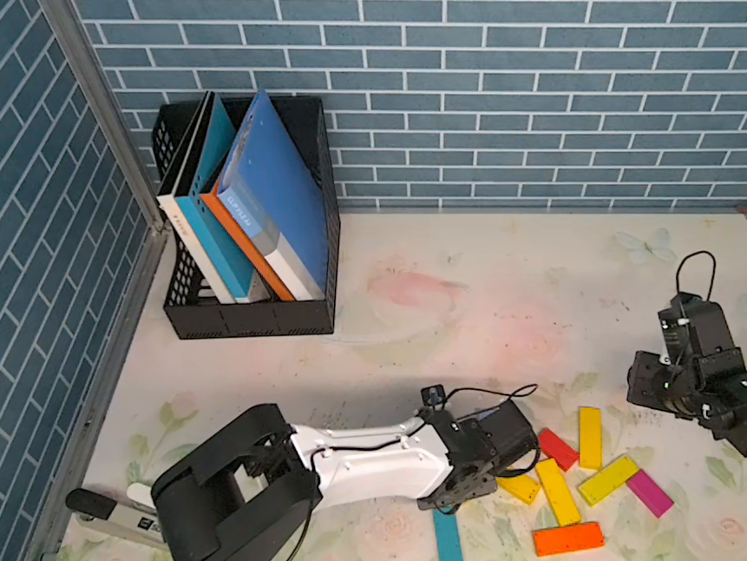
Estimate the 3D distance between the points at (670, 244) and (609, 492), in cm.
51.7
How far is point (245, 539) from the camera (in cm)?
45.4
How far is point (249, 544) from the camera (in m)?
0.453
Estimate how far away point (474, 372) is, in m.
1.020
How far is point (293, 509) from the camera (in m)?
0.453
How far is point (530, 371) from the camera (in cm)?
102.5
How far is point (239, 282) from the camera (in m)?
0.956
